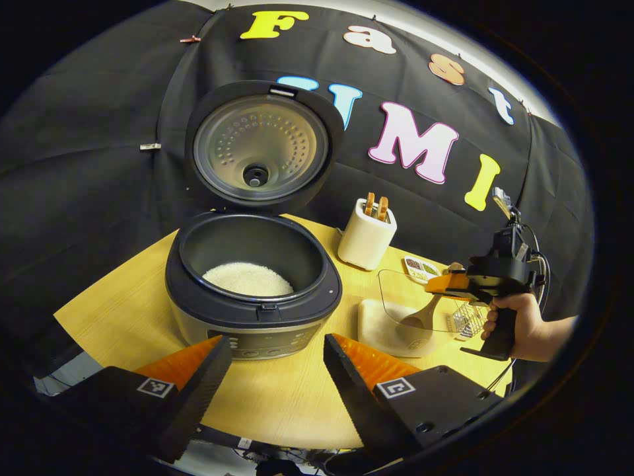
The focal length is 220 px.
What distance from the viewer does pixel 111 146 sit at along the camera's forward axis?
16.00 inches

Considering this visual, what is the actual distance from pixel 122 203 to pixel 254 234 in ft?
2.271

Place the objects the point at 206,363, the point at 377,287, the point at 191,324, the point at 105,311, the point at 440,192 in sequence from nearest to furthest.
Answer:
the point at 206,363, the point at 191,324, the point at 105,311, the point at 377,287, the point at 440,192

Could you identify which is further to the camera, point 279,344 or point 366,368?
point 279,344

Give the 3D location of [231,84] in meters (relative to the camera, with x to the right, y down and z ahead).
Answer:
(-0.089, -0.213, 0.173)

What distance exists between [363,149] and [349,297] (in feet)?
2.029

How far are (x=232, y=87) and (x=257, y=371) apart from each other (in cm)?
43.1

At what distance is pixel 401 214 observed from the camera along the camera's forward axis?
0.837 meters

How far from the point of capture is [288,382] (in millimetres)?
234

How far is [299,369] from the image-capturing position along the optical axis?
261 mm

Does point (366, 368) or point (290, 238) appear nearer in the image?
point (366, 368)

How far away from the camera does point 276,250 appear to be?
1.236 ft

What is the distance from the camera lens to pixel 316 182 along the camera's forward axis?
350 mm

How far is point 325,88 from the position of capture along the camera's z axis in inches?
25.06

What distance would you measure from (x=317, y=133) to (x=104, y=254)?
89.6cm

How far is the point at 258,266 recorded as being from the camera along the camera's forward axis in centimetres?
38.8

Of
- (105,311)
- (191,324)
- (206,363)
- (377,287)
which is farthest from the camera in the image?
(377,287)

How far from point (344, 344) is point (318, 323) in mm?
101

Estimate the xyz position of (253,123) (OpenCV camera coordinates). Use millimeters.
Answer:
(-80, -182, 246)

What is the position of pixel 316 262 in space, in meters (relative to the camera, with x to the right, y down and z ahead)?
(0.000, 0.041, 0.314)

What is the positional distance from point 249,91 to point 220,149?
0.365 ft

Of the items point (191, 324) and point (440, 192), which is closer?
point (191, 324)

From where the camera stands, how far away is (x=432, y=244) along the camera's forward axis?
873 millimetres
